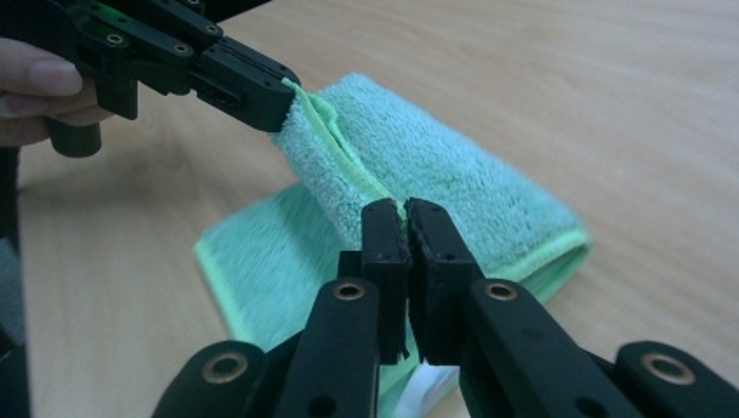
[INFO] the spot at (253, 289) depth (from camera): 6.8 inches
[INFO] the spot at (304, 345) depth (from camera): 2.2 inches
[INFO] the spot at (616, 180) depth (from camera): 7.3 inches
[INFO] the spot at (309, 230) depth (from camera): 7.5 inches
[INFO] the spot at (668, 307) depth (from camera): 5.5 inches
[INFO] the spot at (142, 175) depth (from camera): 10.2 inches
